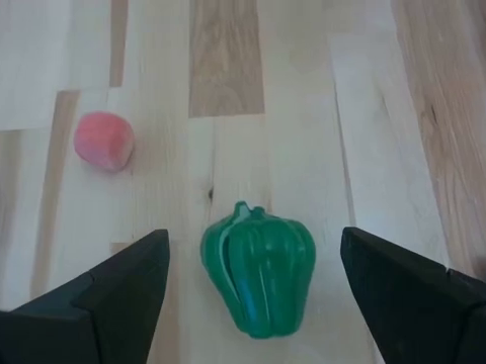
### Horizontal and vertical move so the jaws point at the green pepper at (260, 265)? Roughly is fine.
right: 0.00 metres, down: 0.02 metres

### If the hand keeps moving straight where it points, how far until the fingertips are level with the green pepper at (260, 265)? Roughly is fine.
~0.02 metres

